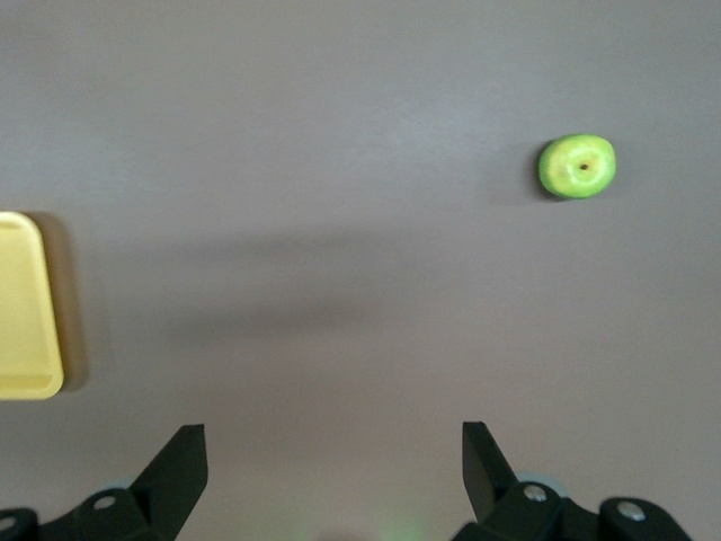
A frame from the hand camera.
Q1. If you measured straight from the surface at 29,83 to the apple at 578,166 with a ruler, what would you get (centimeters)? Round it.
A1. roughly 69 cm

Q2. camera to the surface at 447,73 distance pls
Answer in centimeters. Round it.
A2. roughly 54 cm

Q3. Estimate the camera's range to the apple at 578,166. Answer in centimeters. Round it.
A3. roughly 50 cm

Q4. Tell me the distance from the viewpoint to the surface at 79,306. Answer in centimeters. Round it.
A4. roughly 62 cm

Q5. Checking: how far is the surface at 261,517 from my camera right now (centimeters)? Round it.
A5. roughly 68 cm

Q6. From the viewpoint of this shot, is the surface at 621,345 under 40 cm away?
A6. no

